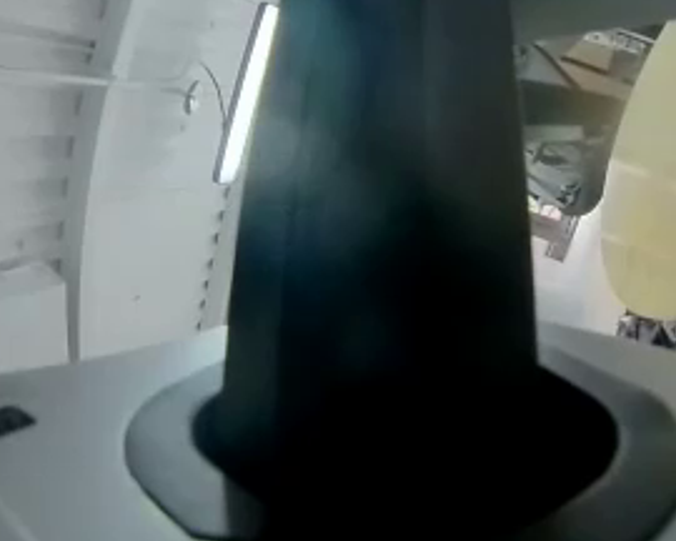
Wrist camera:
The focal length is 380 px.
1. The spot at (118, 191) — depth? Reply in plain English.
The distance from the camera to the spot at (118, 191) is 210.1 cm.
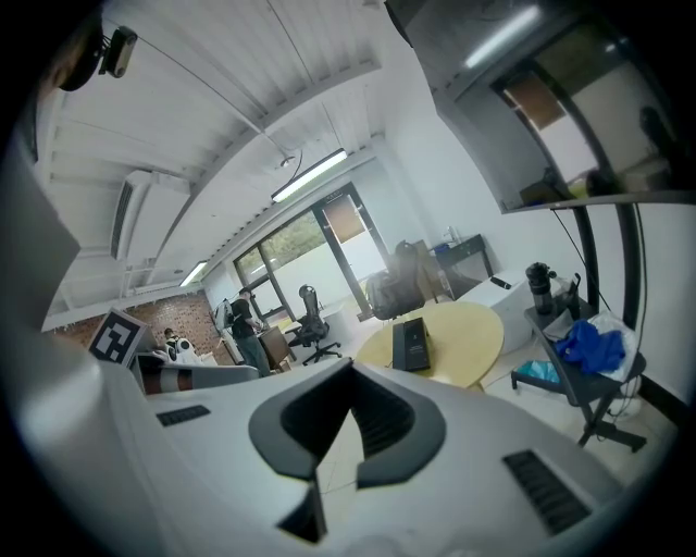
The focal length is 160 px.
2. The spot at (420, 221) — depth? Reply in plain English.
The distance from the camera to the spot at (420, 221) is 212.7 cm.
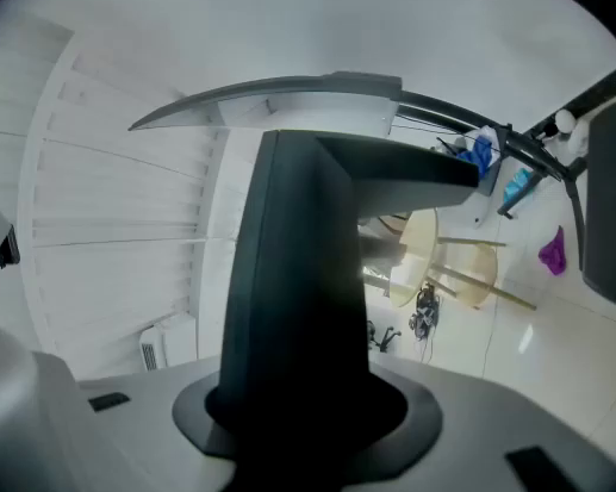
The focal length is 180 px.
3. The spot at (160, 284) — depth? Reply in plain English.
The distance from the camera to the spot at (160, 284) is 158.0 cm.
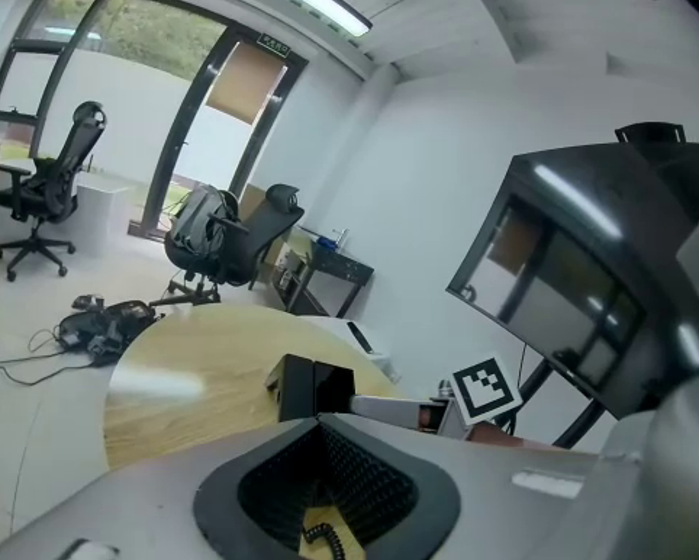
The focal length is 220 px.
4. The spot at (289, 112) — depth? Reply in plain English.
The distance from the camera to the spot at (289, 112) is 182.1 cm.
